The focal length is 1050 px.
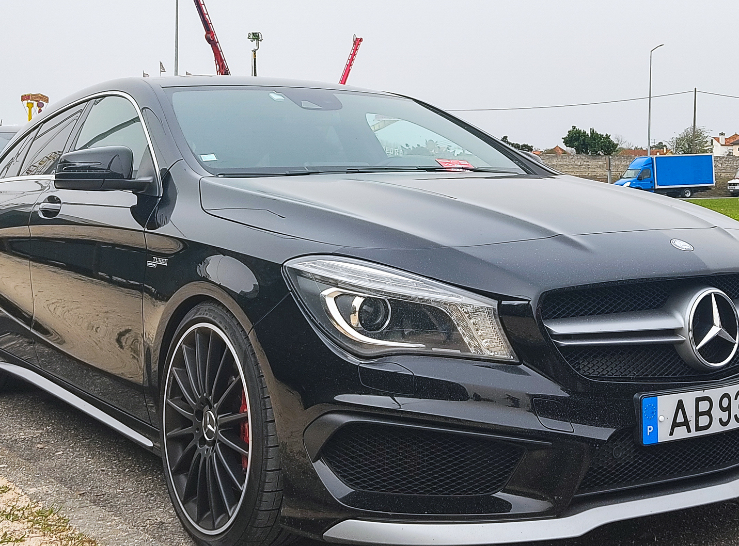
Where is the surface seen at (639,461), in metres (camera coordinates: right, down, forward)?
(0.71, 0.50, 2.81)

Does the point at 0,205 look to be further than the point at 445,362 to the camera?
Yes

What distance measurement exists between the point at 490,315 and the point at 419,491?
49 cm

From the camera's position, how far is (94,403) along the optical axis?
4181 millimetres

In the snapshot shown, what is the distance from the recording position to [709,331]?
2916mm

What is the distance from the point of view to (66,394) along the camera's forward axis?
4437mm

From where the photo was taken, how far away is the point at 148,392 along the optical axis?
11.9 feet

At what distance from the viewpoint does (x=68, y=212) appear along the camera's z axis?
4.35 m

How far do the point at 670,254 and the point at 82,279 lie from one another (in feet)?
7.50

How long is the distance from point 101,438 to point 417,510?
241cm

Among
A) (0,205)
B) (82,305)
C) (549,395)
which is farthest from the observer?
(0,205)

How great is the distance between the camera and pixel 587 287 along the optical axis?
2.78 m

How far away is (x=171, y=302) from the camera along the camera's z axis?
343 centimetres

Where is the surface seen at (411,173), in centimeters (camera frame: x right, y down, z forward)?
(16, -38, 395)

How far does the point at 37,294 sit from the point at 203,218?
1.62 m

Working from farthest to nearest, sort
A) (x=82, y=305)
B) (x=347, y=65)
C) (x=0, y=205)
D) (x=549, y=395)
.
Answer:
(x=347, y=65) > (x=0, y=205) > (x=82, y=305) > (x=549, y=395)

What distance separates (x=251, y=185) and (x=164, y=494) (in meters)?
1.24

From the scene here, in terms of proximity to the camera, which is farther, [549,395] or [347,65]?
[347,65]

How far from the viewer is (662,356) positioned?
2.84 metres

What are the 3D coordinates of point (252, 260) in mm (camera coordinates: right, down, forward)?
(-336, -38, 3048)

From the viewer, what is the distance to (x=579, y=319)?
2776 mm

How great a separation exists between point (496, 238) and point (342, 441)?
705mm

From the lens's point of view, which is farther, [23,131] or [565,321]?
[23,131]
